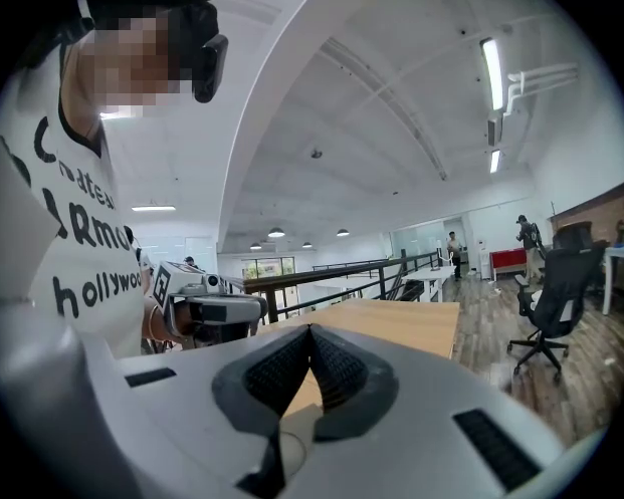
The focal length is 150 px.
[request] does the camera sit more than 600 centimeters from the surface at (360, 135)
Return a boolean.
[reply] False
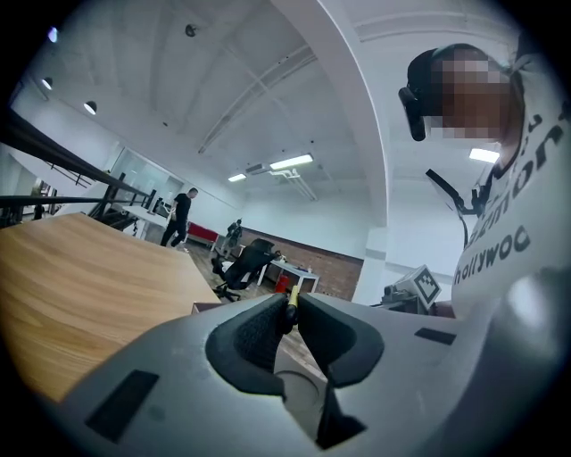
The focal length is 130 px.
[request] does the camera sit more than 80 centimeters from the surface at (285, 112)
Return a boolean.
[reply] True
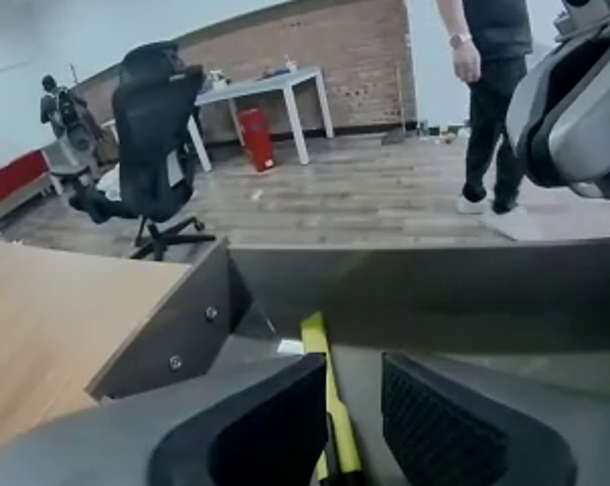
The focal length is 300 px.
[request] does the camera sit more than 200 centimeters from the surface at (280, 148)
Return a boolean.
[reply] True
